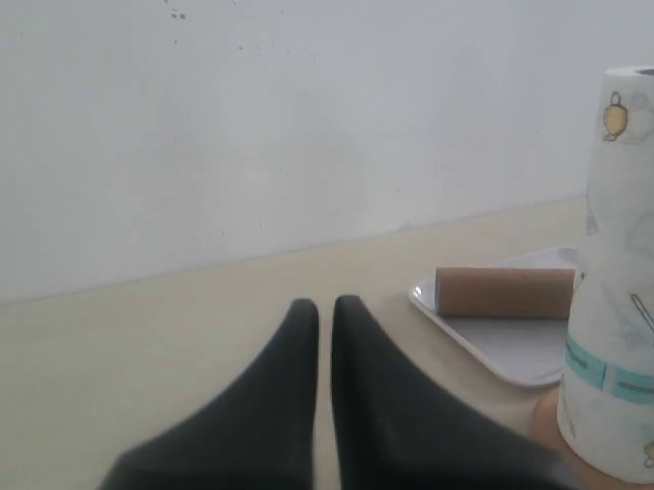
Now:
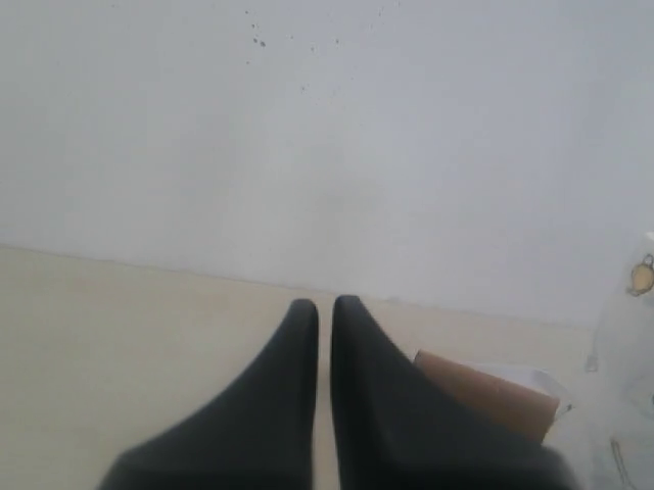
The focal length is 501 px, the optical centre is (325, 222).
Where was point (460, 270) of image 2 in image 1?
[459, 177]
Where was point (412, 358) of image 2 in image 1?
[435, 277]
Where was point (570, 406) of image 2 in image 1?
[583, 274]
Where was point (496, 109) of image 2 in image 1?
[443, 2]
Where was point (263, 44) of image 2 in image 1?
[183, 16]
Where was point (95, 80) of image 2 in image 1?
[34, 111]
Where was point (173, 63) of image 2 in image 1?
[102, 68]
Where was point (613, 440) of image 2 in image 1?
[631, 293]
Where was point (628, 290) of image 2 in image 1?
[605, 137]
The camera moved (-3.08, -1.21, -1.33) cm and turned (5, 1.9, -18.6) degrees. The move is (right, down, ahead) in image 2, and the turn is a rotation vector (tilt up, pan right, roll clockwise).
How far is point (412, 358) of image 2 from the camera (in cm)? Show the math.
Match in image 1: (435, 277)
Lens distortion: small
Corrected for the turn = (435, 277) rotated by (-5, -1.9, 18.6) degrees = (389, 351)
Shift in x = 389 - 412 = -23 px
Pixels from centre = 389 - 325 = 64 px
Depth = (focal length * move right - pixels from centre * move ahead) / shift = (501 * (-3.08) - 64 * (-1.33)) / (-23) = (-1543.08 - (-85.12)) / (-23) = -1457.96 / (-23) = 63.4 cm
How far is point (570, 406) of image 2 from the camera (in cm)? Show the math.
Match in image 1: (583, 274)
Lens distortion: small
Corrected for the turn = (583, 274) rotated by (-5, -1.9, 18.6) degrees = (530, 395)
Shift in x = 530 - 570 = -40 px
Pixels from centre = 530 - 325 = 205 px
Depth = (focal length * move right - pixels from centre * move ahead) / shift = (501 * (-3.08) - 205 * (-1.33)) / (-40) = (-1543.08 - (-272.65)) / (-40) = -1270.43 / (-40) = 31.8 cm
